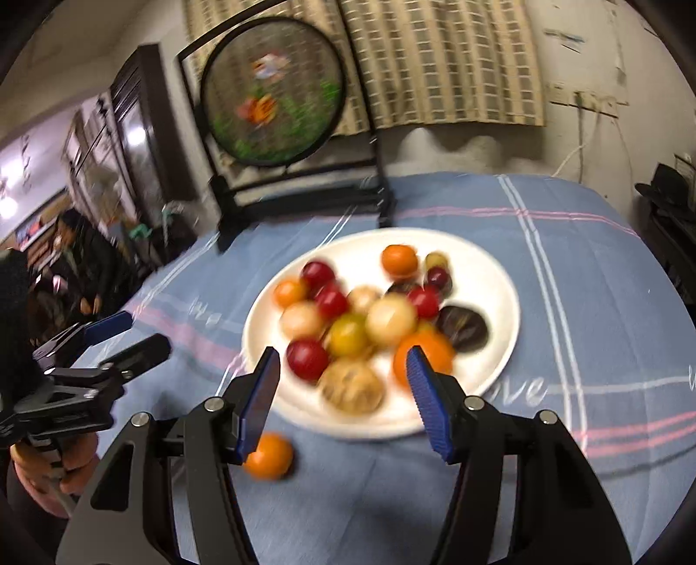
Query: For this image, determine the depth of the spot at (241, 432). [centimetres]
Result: 6.2
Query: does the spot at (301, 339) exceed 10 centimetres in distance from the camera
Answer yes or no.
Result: yes
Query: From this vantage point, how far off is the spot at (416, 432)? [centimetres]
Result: 16.2
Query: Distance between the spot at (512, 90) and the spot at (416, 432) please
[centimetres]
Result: 96.1
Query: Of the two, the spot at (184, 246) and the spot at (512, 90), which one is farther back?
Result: spot at (184, 246)
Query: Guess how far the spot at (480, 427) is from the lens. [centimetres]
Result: 6.2
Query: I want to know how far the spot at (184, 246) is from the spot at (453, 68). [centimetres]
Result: 163.4
